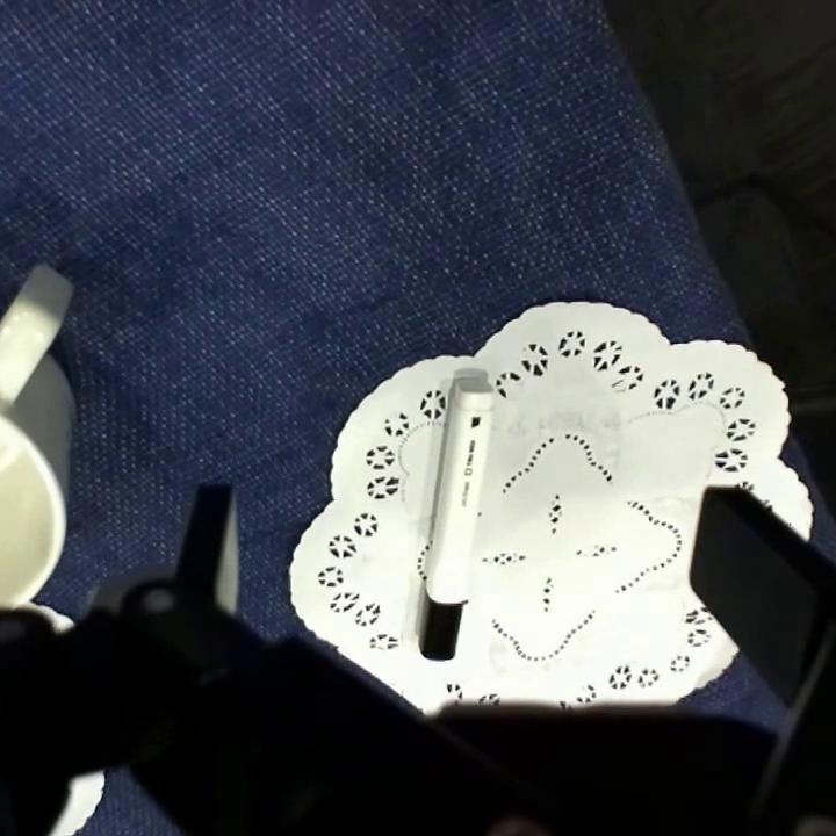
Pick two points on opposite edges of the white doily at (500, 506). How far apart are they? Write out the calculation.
Physical span ≈ 23.2 cm
Endpoints: (322, 511), (808, 498)
Apparent span = √((808 − 322)² + (511 − 498)²) = 486 px
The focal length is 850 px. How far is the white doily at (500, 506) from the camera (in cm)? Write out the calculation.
Distance from the camera = focal length × physical span ÷ apparent span = 850 × 23.2 ÷ 486 = 40.6 cm
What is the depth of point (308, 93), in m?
0.308
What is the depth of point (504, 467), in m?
0.382
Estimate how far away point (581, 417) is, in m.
0.375
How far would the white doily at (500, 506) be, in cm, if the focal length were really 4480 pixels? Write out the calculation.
Distance from the camera = focal length × physical span ÷ apparent span = 4480 × 23.2 ÷ 486 = 213.9 cm
